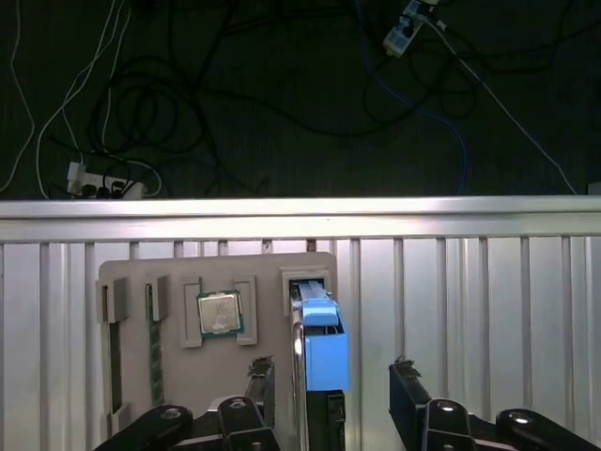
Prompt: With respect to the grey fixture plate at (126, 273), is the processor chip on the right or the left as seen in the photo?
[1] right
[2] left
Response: 1

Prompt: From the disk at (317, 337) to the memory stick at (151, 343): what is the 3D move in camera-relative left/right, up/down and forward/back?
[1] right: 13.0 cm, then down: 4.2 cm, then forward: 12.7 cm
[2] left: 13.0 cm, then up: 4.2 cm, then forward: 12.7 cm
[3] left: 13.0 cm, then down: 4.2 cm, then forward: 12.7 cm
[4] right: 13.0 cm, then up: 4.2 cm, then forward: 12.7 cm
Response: 3

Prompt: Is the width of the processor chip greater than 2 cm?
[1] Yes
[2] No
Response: 1

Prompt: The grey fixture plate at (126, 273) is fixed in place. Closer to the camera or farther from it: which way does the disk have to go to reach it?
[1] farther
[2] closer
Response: 1

